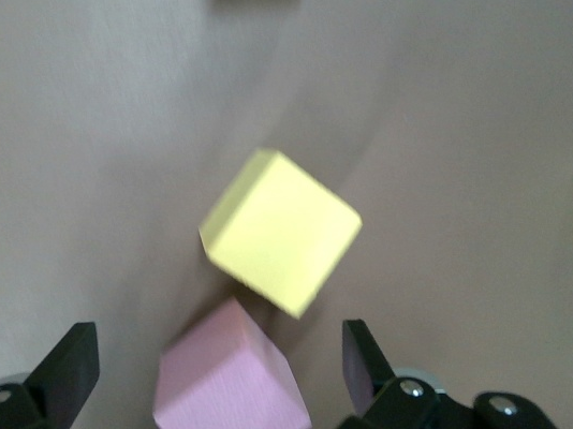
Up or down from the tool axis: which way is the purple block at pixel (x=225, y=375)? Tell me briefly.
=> You'd move down.
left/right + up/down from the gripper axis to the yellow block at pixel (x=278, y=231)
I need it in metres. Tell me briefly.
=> You'd move 0.026m right and 0.025m up.
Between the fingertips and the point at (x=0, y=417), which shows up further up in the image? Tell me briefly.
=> In the image, the fingertips appear further up.
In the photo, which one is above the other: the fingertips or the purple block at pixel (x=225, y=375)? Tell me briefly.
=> The fingertips appear above the purple block at pixel (x=225, y=375) in the photo.
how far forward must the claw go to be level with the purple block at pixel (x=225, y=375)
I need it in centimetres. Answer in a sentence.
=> The gripper's remaining advance to be level with the purple block at pixel (x=225, y=375) is 3.9cm.
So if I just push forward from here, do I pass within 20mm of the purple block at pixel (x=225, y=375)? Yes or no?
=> no
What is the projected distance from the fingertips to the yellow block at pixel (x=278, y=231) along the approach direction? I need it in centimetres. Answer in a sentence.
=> Along where the gripper points, the separation between its tips and the yellow block at pixel (x=278, y=231) is 4.7cm.
